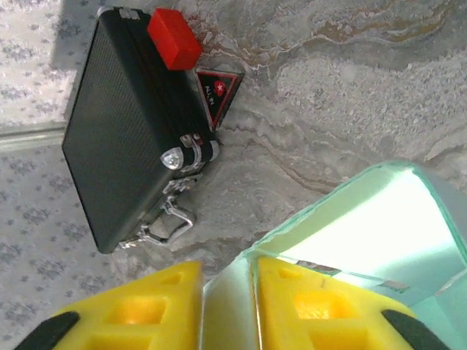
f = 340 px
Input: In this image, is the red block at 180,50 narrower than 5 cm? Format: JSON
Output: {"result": true}
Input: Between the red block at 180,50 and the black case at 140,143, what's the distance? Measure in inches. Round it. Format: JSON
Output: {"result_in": 4}
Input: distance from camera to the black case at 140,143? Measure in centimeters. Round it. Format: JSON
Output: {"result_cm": 34}
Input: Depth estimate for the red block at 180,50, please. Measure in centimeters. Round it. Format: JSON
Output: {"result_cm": 33}
